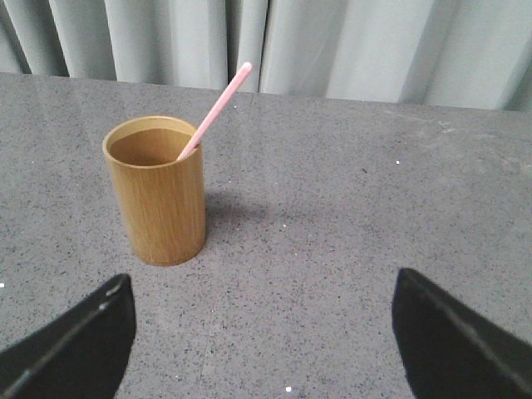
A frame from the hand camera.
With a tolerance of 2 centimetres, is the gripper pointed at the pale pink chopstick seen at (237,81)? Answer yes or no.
No
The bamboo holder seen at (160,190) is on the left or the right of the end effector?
Hmm, left.
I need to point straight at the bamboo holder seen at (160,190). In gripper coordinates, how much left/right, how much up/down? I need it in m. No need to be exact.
You'd move 0.09 metres left and 0.05 metres down.
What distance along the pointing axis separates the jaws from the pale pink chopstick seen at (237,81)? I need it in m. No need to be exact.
Approximately 0.21 metres.
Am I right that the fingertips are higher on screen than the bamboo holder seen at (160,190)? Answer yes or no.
No.
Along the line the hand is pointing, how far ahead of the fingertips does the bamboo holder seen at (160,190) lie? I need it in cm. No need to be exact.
It's 22 centimetres.
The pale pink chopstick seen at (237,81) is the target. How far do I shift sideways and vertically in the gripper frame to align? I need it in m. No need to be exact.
You'd move 0.02 metres left and 0.04 metres up.
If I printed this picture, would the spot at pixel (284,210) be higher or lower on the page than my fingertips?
The spot at pixel (284,210) is higher in the picture.
